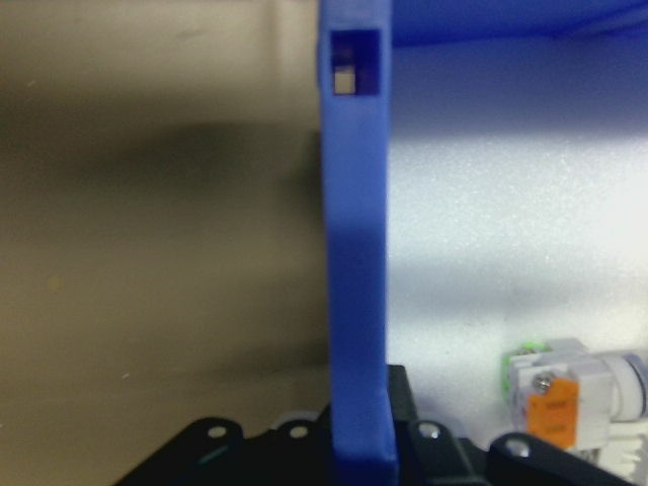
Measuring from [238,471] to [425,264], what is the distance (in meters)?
0.143

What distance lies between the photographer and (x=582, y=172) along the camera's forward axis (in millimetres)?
212

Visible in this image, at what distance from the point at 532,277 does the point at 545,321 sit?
0.92 inches

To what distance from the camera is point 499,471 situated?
0.318 feet

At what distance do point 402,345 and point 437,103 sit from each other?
11.4 centimetres

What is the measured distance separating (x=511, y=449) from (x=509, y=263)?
0.130 meters

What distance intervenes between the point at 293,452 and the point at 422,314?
5.15 inches

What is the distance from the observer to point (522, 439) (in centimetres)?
10.6

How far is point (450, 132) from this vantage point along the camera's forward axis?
0.208 m

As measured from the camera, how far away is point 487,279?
0.725 ft

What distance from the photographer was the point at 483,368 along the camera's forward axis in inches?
9.08

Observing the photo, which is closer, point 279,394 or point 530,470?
point 530,470

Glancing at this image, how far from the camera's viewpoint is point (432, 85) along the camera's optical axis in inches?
8.01

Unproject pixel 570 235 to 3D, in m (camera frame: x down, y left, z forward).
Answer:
(-0.004, -0.112, 0.218)

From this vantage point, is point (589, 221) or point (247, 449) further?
point (589, 221)

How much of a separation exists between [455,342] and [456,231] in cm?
5.5

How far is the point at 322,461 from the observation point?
105 millimetres

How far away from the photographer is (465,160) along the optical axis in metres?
0.211

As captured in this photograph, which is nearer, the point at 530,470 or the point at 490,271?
the point at 530,470

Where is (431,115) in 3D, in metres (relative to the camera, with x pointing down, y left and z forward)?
(-0.056, -0.046, 0.206)

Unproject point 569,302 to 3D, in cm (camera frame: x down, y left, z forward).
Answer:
(2.8, -11.5, 22.4)
